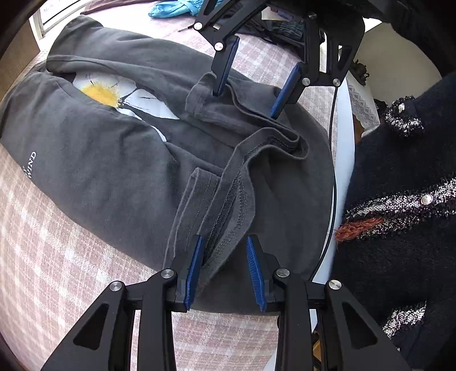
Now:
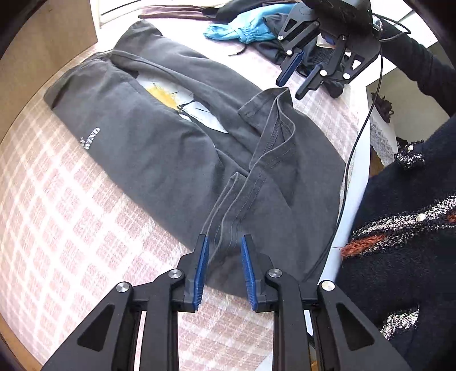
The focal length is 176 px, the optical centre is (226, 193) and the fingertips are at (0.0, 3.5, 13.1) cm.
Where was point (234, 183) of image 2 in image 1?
[196, 182]
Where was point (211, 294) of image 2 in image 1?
[196, 313]
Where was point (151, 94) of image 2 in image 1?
[86, 94]
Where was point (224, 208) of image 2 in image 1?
[190, 214]
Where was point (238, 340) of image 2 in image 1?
[238, 348]
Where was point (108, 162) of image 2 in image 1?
[49, 186]
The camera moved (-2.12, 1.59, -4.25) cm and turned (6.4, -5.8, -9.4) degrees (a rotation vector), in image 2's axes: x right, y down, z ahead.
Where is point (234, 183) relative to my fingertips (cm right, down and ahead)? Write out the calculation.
In image 1: (196, 182)
Lens distortion: too large to triangulate
Depth by eye ≈ 18.8 cm
Right of the camera = (x − centre x) × depth / focal length = (234 − 226) × 18.8 / 176 = 0.9 cm
Down from the camera = (y − centre y) × depth / focal length = (183 − 193) × 18.8 / 176 = -1.1 cm
From the fingertips = (right, down, depth) − fingertips = (0.9, -1.1, 18.8) − (0.0, 3.5, 13.1) = (0.9, -4.6, 5.7) cm
Between the fingers? no
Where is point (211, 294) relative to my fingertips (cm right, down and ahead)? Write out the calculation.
In image 1: (196, 313)
Lens distortion: too large to triangulate
Depth by eye ≈ 18.0 cm
Right of the camera ≈ -1.8 cm
Down from the camera ≈ 11.8 cm
From the fingertips = (right, down, depth) − fingertips = (-1.8, 11.8, 18.0) − (0.0, 3.5, 13.1) = (-1.8, 8.3, 4.9) cm
Between the fingers? no
